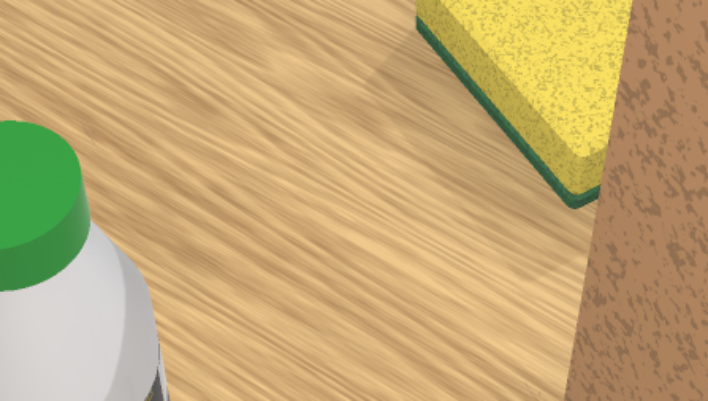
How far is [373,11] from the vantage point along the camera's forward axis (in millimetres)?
543

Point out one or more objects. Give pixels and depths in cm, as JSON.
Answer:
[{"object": "sponge", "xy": [536, 40], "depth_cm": 49.8}, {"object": "bottle", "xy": [45, 347], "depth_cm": 32.5}]

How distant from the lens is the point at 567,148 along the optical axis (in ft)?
1.564

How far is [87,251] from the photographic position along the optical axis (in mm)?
326

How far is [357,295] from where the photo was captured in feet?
1.564

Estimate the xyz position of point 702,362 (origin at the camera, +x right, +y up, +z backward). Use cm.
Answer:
(7.1, -3.3, -34.2)

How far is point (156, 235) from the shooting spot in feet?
1.608

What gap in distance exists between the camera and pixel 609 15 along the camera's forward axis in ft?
1.653

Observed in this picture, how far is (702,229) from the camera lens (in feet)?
1.045

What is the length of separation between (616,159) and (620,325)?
4.8cm

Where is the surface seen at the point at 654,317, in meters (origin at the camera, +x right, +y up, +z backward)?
(0.063, -0.024, -0.353)

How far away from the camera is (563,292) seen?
477 mm
